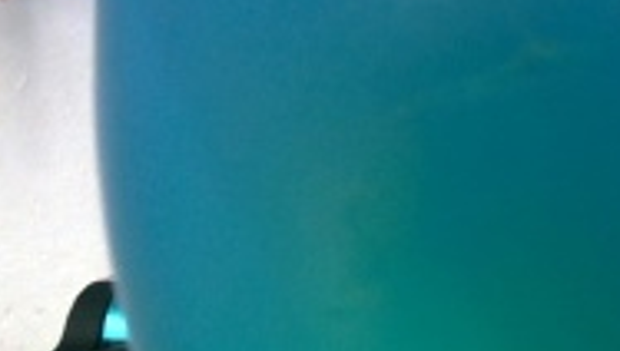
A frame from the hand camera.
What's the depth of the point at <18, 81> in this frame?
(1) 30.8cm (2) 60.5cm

(1)

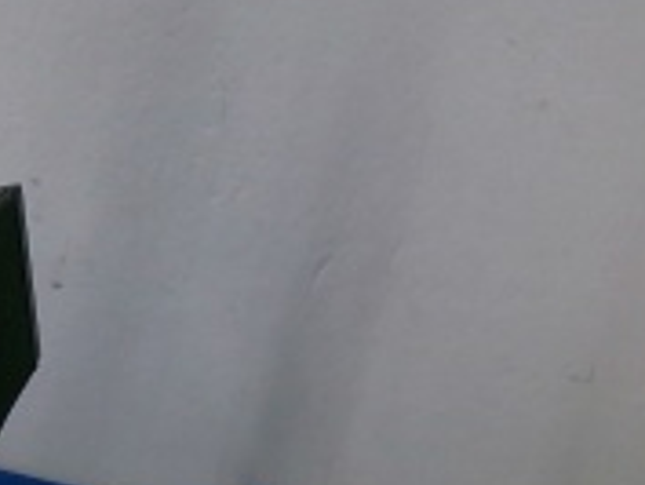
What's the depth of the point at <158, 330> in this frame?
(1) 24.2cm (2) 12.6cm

(1)

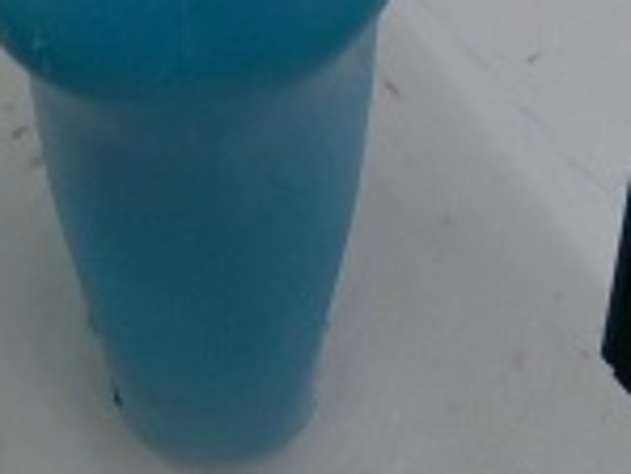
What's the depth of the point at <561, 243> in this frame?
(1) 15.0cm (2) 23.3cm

(2)

